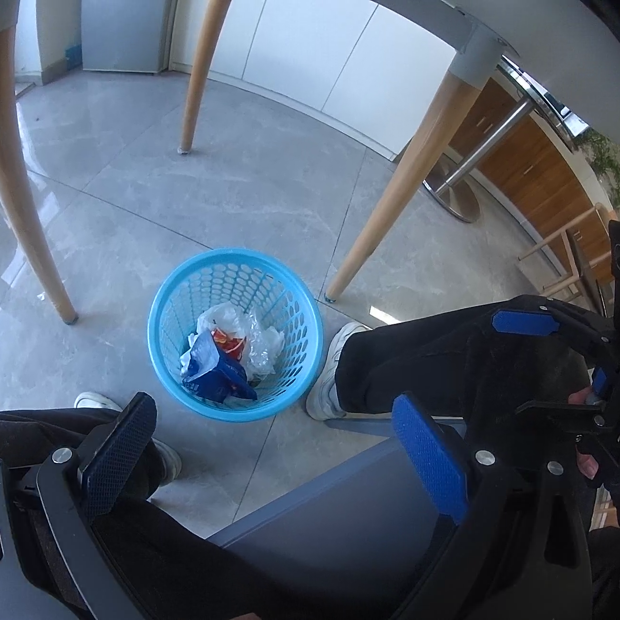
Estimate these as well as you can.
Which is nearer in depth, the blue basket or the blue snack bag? The blue snack bag.
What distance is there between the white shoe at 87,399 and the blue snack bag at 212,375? 0.313 m.
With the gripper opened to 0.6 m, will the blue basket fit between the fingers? Yes.
